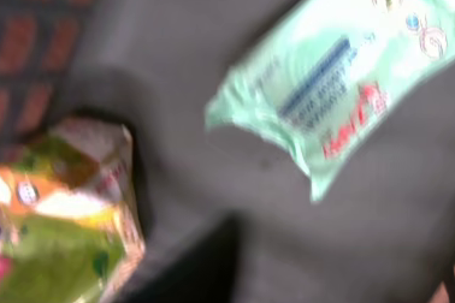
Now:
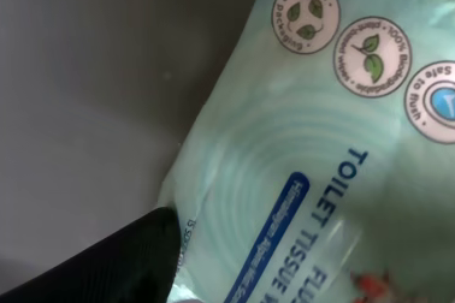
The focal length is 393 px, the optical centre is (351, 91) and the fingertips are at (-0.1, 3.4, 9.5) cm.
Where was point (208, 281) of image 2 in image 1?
[277, 95]
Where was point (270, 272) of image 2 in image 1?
[316, 88]
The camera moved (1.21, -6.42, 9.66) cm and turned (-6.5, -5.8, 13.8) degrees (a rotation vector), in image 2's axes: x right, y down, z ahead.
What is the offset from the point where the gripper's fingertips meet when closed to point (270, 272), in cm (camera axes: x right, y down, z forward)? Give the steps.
In image 1: (316, 88)
Lens distortion: small
Corrected for the turn = (316, 88) rotated by (6.5, 5.8, -13.8) degrees = (350, 47)
Parallax in y = 47 - 272 = -225 px
Pixels from centre = 47 - 91 = -44 px
Depth = (focal length * move down - pixels from centre * move ahead) / parallax = (393 * (-6.42) - (-44) * 9.66) / (-225) = (-2523.06 - (-425.04)) / (-225) = -2098.02 / (-225) = 9.3 cm
Right of the camera = (x - centre x) * depth / focal length = (270 - 351) * 9.3 / 393 = -1.9 cm
Down from the camera = (y - centre y) * depth / focal length = (272 - 91) * 9.3 / 393 = 4.3 cm
Offset = (right, down, depth) - fingertips = (-1.9, 4.3, 9.3) - (-0.1, 3.4, 9.5) = (-1.8, 0.9, -0.2) cm
Between the fingers? yes
